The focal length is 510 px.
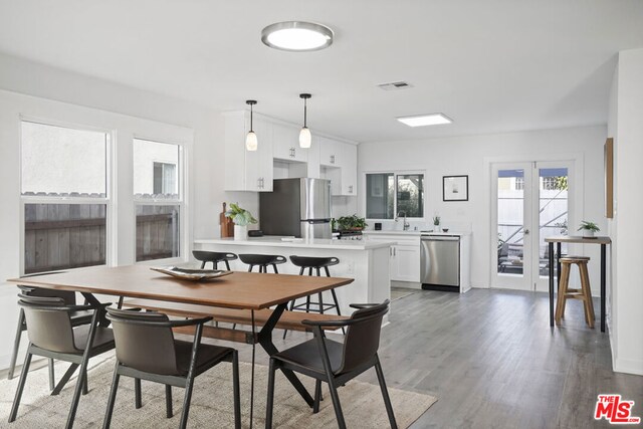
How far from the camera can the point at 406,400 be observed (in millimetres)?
3293

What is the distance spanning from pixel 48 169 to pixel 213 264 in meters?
1.79

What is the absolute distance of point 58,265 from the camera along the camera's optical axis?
4488 millimetres

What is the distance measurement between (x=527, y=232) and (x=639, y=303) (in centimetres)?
401

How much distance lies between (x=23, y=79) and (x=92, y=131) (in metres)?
0.73

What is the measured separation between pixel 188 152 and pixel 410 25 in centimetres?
323

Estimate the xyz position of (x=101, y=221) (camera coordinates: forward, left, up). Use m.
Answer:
(4.87, 2.09, -0.07)

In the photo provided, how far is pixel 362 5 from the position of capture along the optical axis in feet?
9.89

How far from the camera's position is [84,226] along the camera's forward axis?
4.71m

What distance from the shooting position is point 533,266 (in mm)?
7785

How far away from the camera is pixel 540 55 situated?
398 cm

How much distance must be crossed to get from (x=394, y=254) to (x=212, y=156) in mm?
3449

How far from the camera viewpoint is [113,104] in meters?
4.88

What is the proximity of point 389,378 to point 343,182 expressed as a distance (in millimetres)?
5064

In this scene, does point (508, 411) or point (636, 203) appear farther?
point (636, 203)

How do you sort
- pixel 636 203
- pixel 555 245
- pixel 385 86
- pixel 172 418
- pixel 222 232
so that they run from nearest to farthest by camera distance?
pixel 172 418 → pixel 636 203 → pixel 385 86 → pixel 222 232 → pixel 555 245

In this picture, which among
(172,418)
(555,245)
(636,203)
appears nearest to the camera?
(172,418)

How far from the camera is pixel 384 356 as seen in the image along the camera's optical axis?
430 centimetres

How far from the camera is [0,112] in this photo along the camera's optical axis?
13.0ft

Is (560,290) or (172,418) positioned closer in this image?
(172,418)

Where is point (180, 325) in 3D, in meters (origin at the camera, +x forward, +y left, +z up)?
(2.39, 0.66, -0.52)

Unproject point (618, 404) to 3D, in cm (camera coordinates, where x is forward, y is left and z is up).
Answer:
(326, -189, -121)

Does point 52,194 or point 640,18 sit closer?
point 640,18
